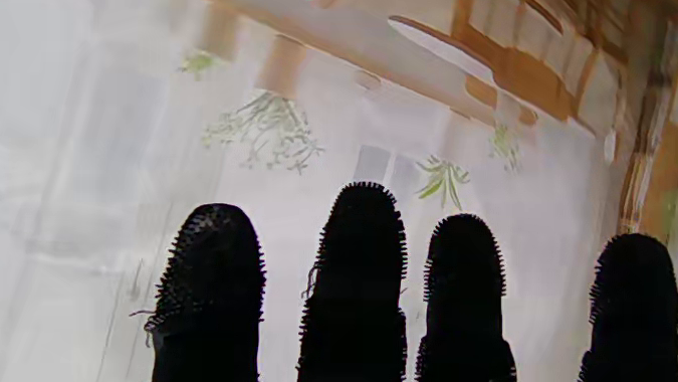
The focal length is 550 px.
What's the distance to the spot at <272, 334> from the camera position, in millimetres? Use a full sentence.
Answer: The estimated depth of the spot at <272, 334> from the camera is 517 mm.
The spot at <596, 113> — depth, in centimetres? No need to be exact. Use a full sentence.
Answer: The distance between the lens and the spot at <596, 113> is 76 cm.
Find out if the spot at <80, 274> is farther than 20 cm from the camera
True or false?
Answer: true
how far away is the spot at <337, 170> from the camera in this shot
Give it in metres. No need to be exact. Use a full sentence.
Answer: The depth of the spot at <337, 170> is 0.52 m.
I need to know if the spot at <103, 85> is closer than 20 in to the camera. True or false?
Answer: true
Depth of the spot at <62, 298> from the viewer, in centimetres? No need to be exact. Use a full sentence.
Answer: The camera sees the spot at <62, 298> at a depth of 43 cm.
